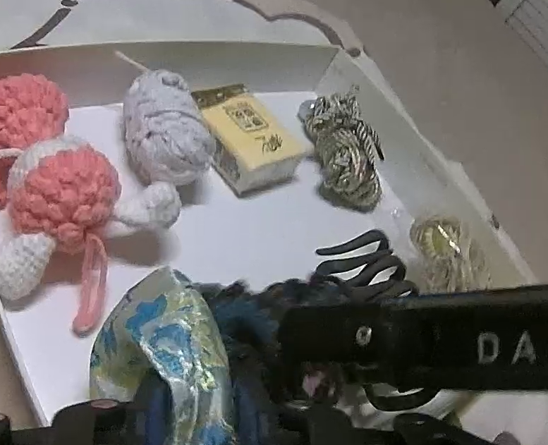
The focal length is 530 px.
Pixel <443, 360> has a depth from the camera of 11.4 centimetres.
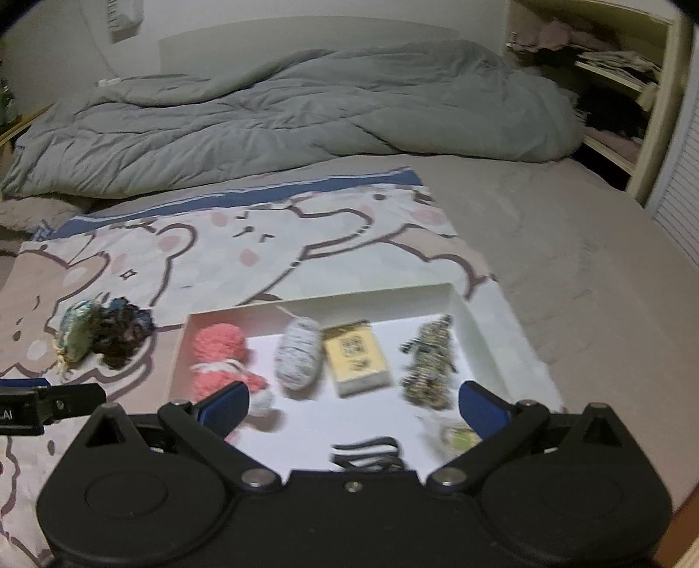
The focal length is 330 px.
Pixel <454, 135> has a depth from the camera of 76.1 centimetres.
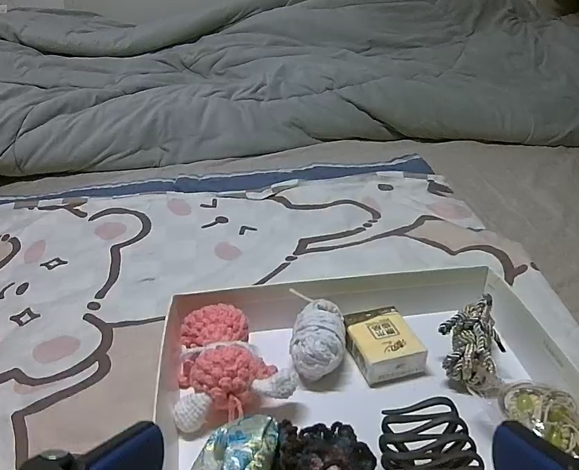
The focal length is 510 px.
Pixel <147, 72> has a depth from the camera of 104.1 centimetres.
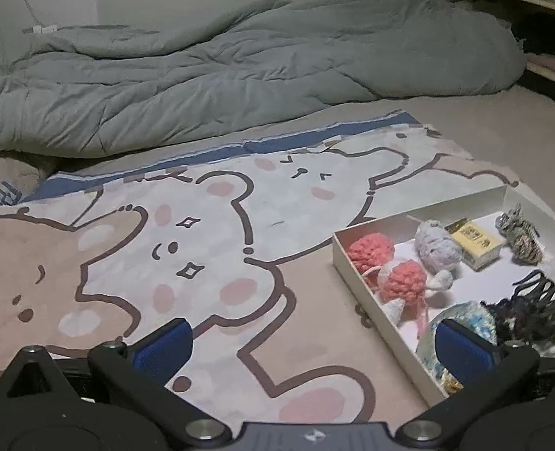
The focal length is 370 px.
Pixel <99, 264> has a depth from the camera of 49.2 centimetres.
